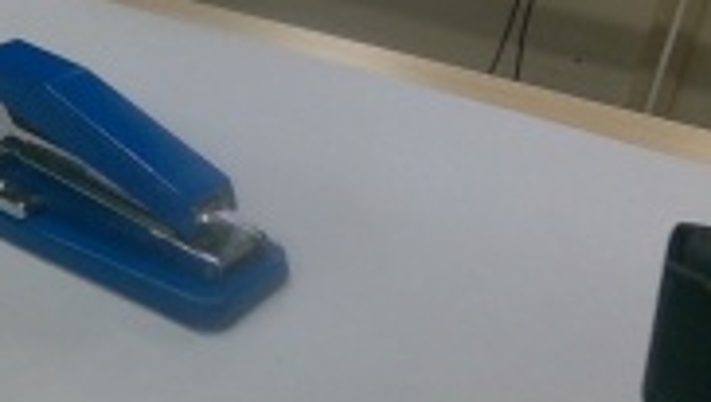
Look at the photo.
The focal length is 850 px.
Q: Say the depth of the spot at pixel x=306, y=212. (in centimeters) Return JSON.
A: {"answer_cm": 34.3}
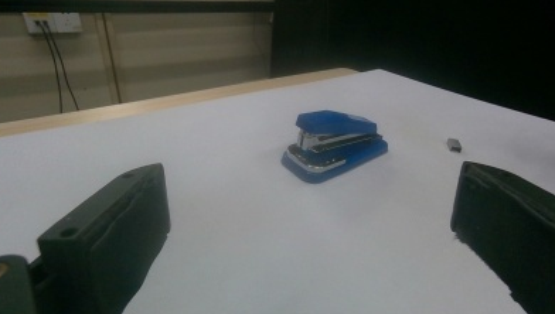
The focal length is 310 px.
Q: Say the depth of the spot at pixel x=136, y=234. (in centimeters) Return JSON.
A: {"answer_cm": 7.0}
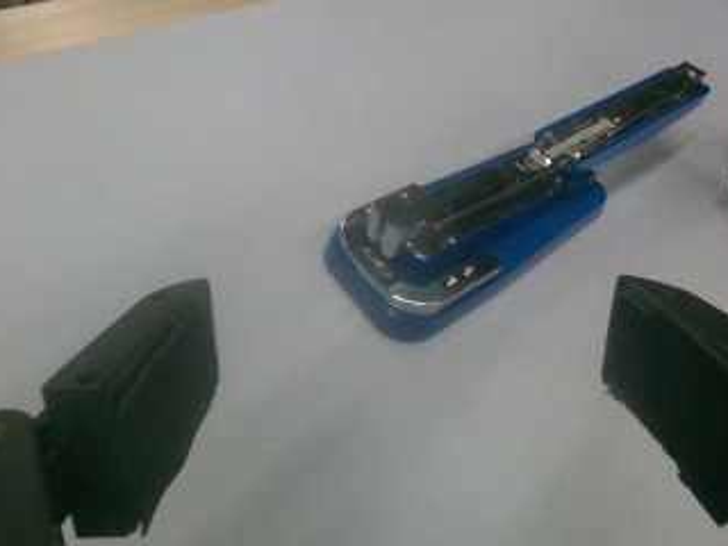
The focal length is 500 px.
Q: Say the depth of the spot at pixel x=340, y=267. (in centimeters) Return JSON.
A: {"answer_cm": 19.2}
